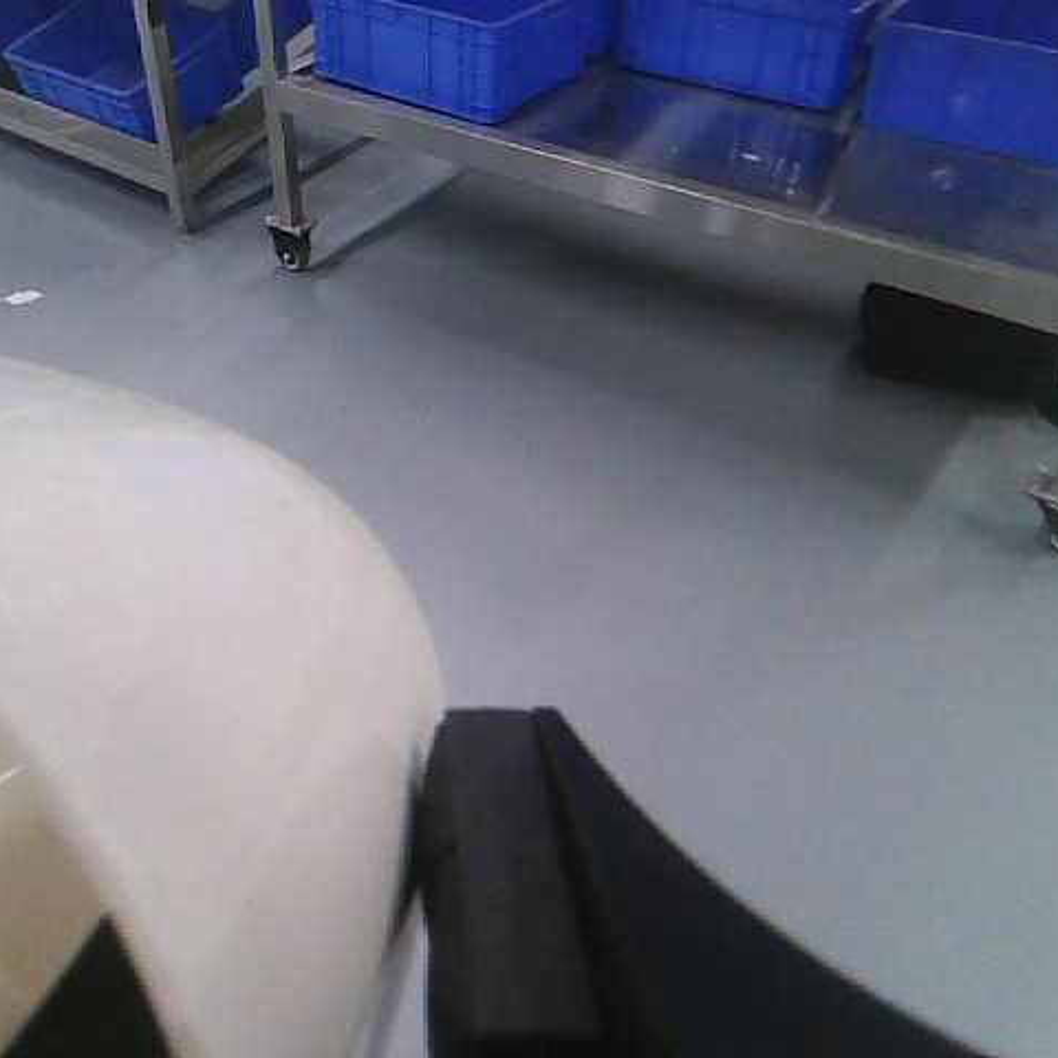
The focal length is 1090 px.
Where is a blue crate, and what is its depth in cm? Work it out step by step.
Location: (770, 49)
Endpoints: (618, 55), (867, 55)
Apparent size = 867 - 618 = 249 px
True size: about 40.1 cm
Depth = focal length * true size / apparent size = 1090 * 40.1 / 249 = 175.5 cm
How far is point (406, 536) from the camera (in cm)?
153.6
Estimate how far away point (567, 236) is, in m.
2.16
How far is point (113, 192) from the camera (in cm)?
237.0
